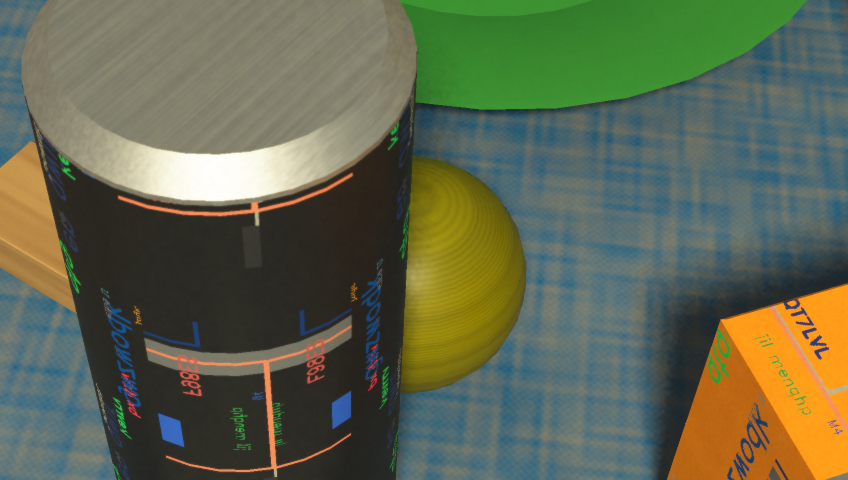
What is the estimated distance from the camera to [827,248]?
0.352 metres

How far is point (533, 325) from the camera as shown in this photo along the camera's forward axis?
33.4 centimetres

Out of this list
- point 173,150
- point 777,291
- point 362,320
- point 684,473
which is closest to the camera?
point 173,150

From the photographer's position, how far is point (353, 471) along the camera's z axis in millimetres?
250

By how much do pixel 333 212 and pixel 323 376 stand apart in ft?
0.121

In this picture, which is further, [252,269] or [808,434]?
[808,434]

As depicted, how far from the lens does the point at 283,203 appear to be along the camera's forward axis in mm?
186

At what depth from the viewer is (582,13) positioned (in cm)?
39.1

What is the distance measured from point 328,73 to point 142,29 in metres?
0.026

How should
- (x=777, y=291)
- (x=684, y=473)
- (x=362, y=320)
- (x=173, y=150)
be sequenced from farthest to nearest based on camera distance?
1. (x=777, y=291)
2. (x=684, y=473)
3. (x=362, y=320)
4. (x=173, y=150)

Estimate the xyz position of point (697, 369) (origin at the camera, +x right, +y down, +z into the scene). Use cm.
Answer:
(6.1, 2.9, 32.8)

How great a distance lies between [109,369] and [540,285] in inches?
5.43

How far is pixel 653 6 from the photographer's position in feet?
1.273

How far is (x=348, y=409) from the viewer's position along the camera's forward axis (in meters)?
0.233

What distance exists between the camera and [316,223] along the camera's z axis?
0.193 meters

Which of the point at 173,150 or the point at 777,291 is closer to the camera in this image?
the point at 173,150

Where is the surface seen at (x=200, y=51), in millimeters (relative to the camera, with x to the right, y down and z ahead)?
(-29, -25, 194)

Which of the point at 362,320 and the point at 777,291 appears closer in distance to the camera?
the point at 362,320

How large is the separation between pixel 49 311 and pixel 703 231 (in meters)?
0.153

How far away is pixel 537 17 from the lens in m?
0.391

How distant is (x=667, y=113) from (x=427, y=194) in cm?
10.8

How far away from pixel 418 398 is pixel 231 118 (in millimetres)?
144

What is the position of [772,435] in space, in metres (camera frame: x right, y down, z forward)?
(0.057, 0.032, 0.241)
